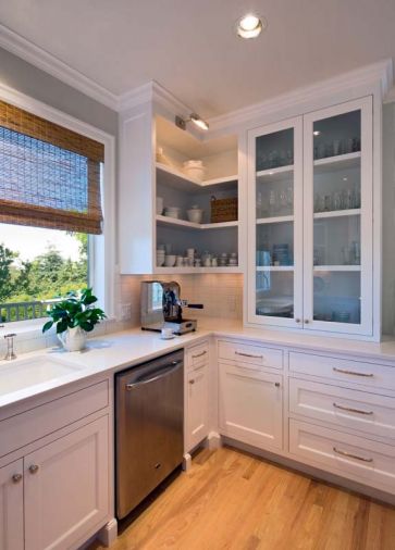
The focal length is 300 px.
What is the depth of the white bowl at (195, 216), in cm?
279.3
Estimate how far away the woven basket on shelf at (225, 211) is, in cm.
269.9
